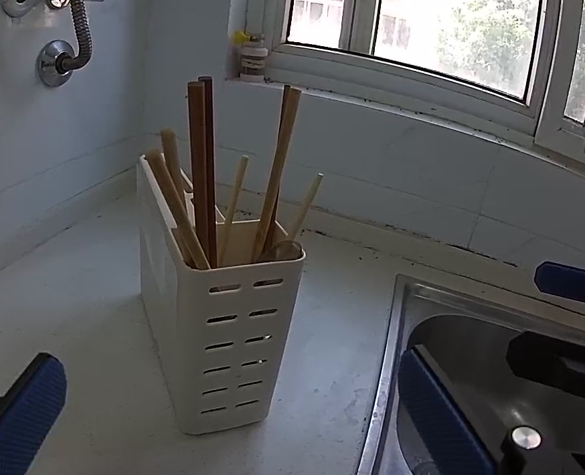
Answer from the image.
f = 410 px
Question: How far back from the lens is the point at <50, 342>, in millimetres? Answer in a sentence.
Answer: It's 360 millimeters away.

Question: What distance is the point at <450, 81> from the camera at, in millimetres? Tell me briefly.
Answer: 596 millimeters from the camera.

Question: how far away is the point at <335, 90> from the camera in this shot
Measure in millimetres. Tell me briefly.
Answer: About 648 millimeters.

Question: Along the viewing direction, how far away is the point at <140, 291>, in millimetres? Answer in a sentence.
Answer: The depth is 451 millimeters.

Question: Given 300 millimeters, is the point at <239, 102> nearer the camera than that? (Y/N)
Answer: N

